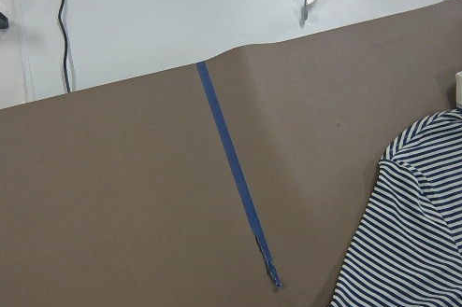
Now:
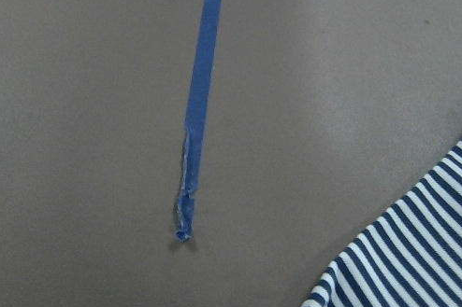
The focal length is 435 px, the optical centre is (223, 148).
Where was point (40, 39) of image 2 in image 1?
[154, 208]
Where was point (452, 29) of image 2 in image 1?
[351, 126]
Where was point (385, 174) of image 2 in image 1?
[347, 219]
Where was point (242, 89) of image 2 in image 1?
[269, 199]
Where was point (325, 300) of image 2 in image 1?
[344, 287]
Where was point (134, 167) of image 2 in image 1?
[239, 260]
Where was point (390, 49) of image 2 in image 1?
[327, 150]
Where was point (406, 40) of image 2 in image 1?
[333, 141]
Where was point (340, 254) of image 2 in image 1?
[342, 266]
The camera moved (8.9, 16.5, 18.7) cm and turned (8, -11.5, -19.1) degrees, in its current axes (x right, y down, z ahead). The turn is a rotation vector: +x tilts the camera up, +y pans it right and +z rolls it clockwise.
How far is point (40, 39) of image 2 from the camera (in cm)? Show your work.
In image 1: (154, 208)
Lens distortion: small
With the camera's turn undone = (154, 208) rotated by (-8, 11.5, 19.1) degrees = (214, 257)
Shift in y = 257 - 39 = 218 px
Pixels from centre = 257 - 148 = 109 px
Depth = (focal length * move down - pixels from centre * move ahead) / shift = (435 * 16.5 - 109 * 18.7) / 218 = (7177.5 - 2038.3) / 218 = 5139.2 / 218 = 23.6 cm
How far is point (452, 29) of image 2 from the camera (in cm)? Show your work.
In image 1: (351, 126)
Lens distortion: small
With the camera's turn undone = (351, 126) rotated by (-8, 11.5, 19.1) degrees = (443, 249)
Shift in y = 249 - 29 = 220 px
Pixels from centre = 249 - 148 = 101 px
Depth = (focal length * move down - pixels from centre * move ahead) / shift = (435 * 16.5 - 101 * 18.7) / 220 = (7177.5 - 1888.7) / 220 = 5288.8 / 220 = 24.0 cm
